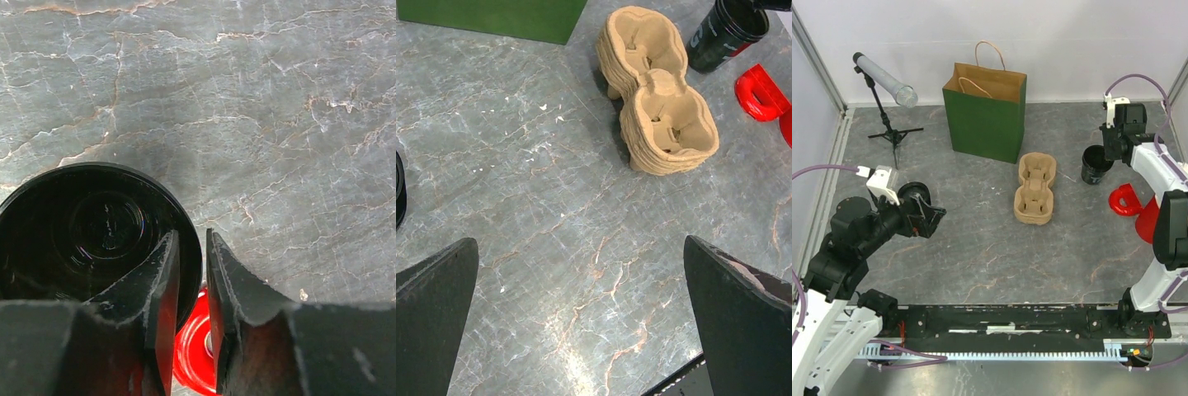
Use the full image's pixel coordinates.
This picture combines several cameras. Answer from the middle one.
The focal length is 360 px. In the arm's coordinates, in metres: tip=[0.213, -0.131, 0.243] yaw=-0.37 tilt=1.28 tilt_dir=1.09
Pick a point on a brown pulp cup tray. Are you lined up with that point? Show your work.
Brown pulp cup tray: at (661, 106)
Going straight down, the gripper lands at: (496, 299)
Error right in the picture ~ 0.174 m
Error up in the picture ~ 0.233 m
Picture right, in the arm's axes = (cos(yaw), sin(yaw)) = (cos(-0.37), sin(-0.37)) = (0.932, -0.362)
Picture up, in the arm's axes = (-sin(yaw), cos(yaw)) = (0.362, 0.932)
Move = error right * picture right + error up * picture up = 0.174 * (0.932, -0.362) + 0.233 * (0.362, 0.932) = (0.247, 0.154) m
Target = tip + move = (0.213, -0.131) + (0.247, 0.154) = (0.460, 0.023) m
Distance to move = sqrt(0.247**2 + 0.154**2) = 0.291 m
Lined up (within 0.02 m)? 0.291 >= 0.02, so no
